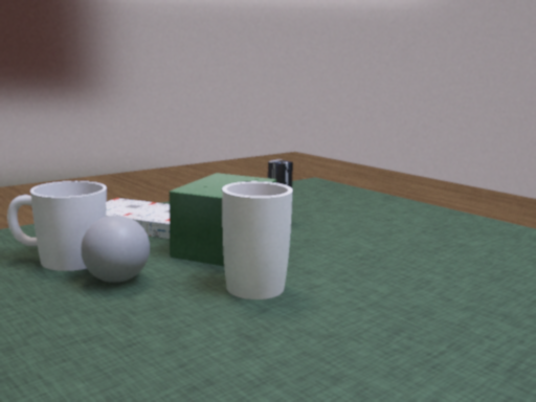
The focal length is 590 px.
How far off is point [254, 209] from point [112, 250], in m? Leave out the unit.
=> 0.142
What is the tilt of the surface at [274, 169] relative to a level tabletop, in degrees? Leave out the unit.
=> 89
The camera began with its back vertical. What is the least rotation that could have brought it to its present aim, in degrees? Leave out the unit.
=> 14
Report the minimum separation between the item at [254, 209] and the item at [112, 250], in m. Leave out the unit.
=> 0.076
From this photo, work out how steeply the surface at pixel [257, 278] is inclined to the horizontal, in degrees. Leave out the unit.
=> 85
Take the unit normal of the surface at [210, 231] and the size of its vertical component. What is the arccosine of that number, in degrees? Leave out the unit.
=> 90
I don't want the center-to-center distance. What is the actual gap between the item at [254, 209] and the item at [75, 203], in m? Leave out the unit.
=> 0.142
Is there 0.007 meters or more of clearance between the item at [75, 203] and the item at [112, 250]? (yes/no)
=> yes
